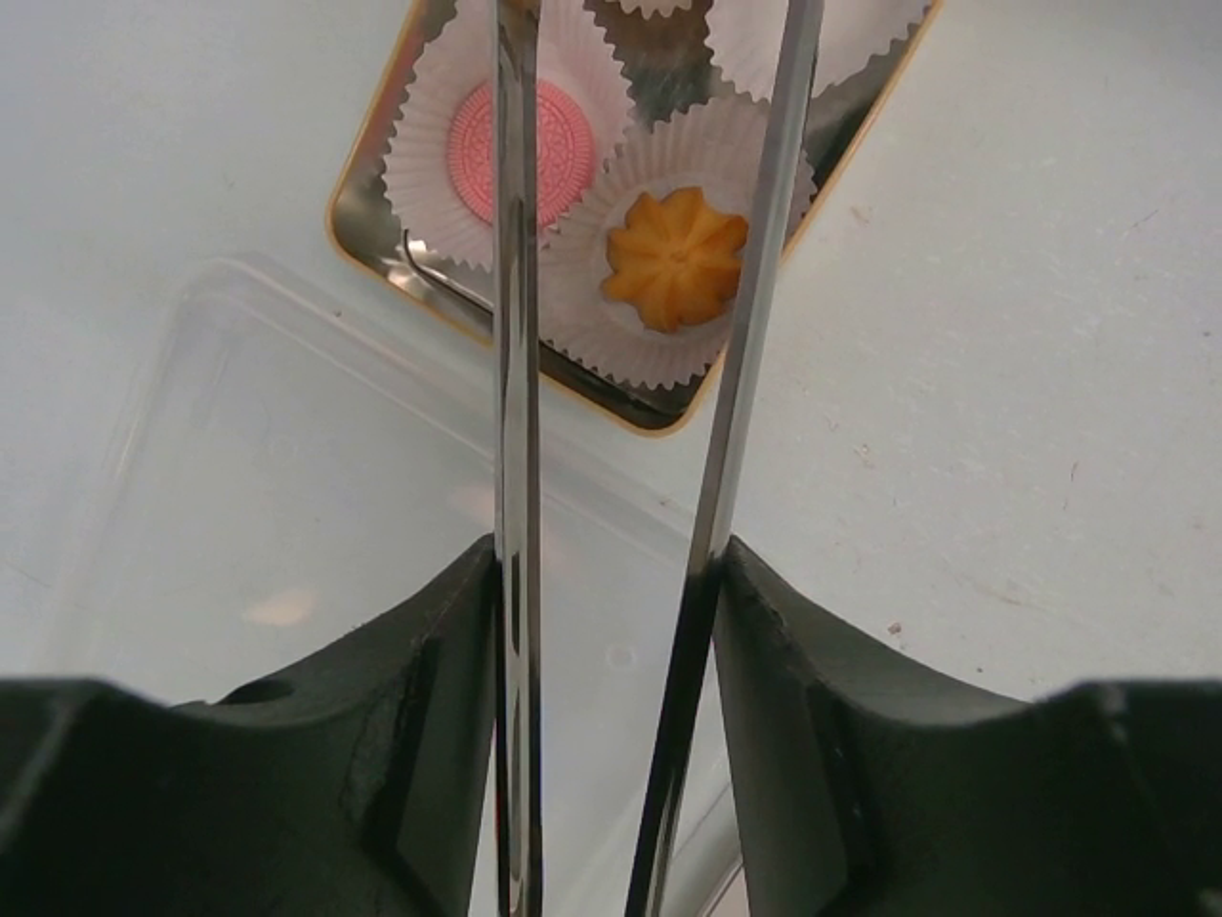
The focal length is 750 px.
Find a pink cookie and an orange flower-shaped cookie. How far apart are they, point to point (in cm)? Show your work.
Pink cookie: pixel (566, 138), depth: about 21.9 cm
Orange flower-shaped cookie: pixel (676, 266), depth: about 22.1 cm
Difference in the image plane: about 5.0 cm
Depth difference = 22.1 - 21.9 = 0.2 cm
Straight-line distance = sqrt(difference in the image plane^2 + depth difference^2) = sqrt(5.0^2 + 0.2^2) = 5.0 cm
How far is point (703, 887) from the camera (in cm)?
27.6
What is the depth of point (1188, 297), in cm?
21.2
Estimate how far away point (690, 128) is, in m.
0.210
